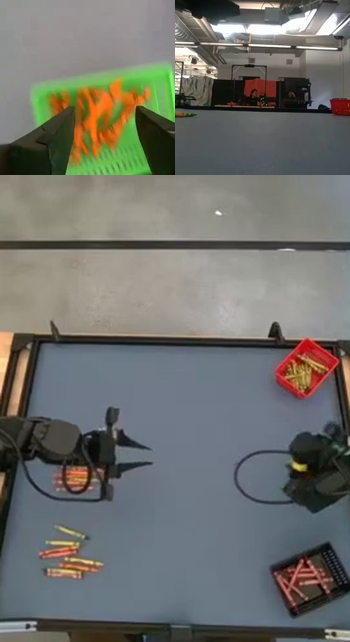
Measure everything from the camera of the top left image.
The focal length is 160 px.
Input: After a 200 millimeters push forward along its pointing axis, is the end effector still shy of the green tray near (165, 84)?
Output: no
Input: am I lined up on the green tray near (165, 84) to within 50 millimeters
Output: no
